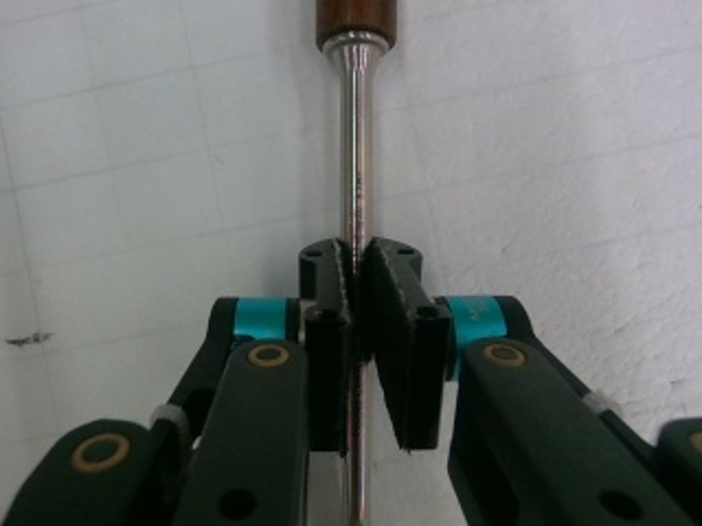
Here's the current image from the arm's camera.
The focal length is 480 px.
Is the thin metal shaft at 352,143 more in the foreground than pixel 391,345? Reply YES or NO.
NO
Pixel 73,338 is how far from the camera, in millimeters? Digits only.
106
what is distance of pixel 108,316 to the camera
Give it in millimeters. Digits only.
106
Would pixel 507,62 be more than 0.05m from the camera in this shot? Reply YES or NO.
YES
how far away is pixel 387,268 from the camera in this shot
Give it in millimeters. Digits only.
83
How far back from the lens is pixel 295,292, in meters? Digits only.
0.109
